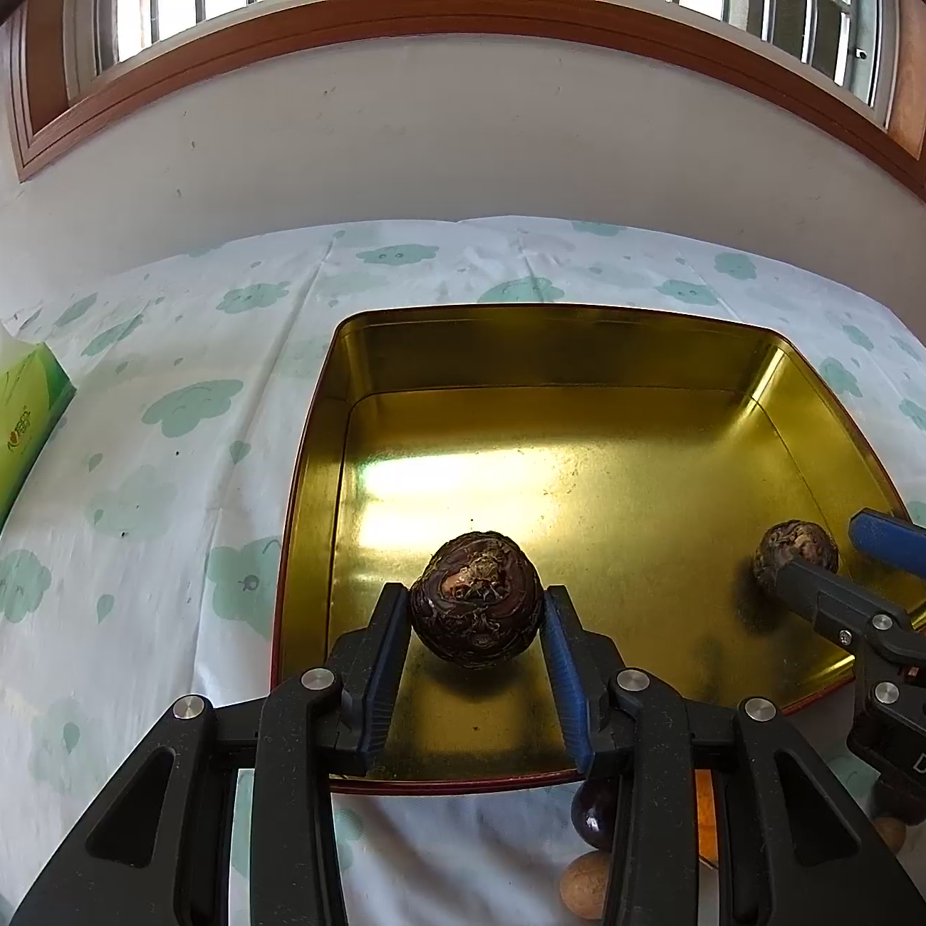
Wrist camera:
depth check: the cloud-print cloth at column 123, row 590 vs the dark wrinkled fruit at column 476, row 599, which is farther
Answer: the cloud-print cloth
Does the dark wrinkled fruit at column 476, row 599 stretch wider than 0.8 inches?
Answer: yes
